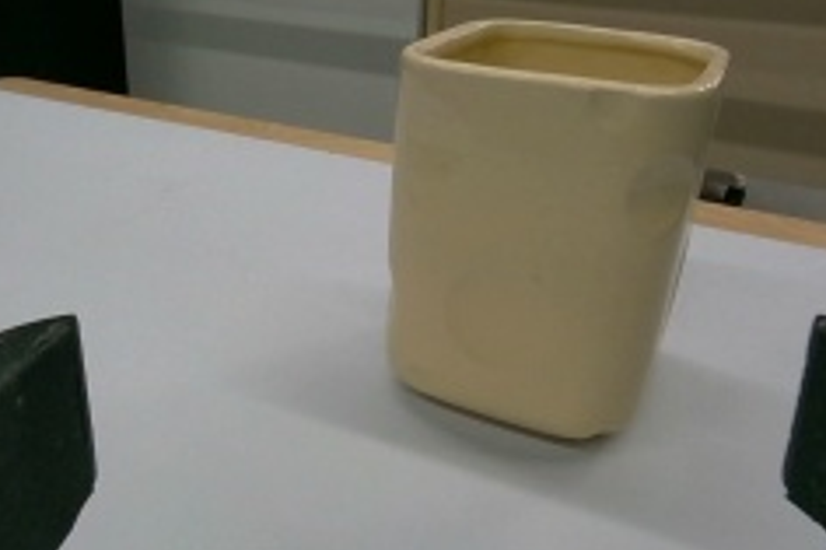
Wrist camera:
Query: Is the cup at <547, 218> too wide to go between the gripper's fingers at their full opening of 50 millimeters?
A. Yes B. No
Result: A. Yes
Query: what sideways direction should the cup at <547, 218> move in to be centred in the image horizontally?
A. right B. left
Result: B. left
